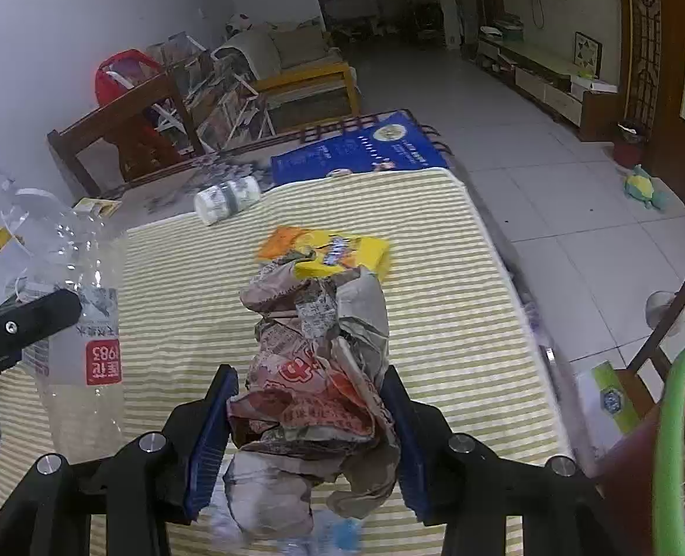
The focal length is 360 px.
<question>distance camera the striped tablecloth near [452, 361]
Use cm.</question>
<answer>28.9</answer>
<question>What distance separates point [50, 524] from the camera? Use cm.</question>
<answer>3.8</answer>
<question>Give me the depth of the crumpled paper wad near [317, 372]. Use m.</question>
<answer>0.100</answer>
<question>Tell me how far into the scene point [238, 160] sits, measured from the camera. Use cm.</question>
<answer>66.0</answer>
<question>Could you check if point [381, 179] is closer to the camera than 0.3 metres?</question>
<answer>No.</answer>
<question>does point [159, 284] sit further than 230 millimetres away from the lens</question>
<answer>Yes.</answer>
